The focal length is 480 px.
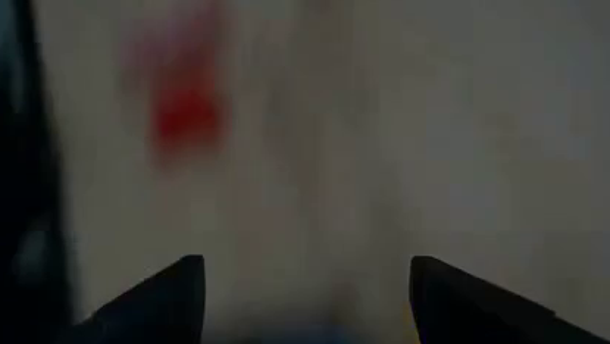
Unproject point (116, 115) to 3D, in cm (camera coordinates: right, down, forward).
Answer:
(-12.1, -3.6, 30.0)

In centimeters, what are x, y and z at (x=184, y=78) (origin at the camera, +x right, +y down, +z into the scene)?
(-7.3, -5.6, 28.6)

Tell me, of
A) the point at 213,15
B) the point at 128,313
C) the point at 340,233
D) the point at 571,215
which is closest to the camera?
the point at 128,313

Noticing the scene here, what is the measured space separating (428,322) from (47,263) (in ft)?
0.90

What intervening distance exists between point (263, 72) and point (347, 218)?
9.5 centimetres

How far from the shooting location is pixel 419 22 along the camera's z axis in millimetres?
244

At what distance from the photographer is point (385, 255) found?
0.739ft

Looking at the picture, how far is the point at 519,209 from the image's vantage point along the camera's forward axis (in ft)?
0.69

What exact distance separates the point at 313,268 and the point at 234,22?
0.15 meters

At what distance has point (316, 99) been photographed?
0.25 meters

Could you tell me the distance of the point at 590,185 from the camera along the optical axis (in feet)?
0.67

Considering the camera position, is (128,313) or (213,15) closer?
(128,313)

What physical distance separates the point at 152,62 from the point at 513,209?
0.22 metres

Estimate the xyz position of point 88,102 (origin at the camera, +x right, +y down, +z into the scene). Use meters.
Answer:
(-0.145, -0.047, 0.311)

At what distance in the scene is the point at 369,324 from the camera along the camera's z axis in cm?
22.1

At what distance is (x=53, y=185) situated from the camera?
30.3cm

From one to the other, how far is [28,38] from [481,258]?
0.34 m

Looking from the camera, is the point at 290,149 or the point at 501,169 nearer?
the point at 501,169

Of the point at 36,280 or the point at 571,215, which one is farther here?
the point at 36,280

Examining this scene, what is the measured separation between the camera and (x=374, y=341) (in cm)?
21.9

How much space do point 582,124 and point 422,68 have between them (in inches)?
2.85

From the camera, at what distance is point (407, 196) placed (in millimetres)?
228

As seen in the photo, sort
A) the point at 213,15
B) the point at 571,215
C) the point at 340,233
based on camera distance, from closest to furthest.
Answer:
1. the point at 571,215
2. the point at 340,233
3. the point at 213,15
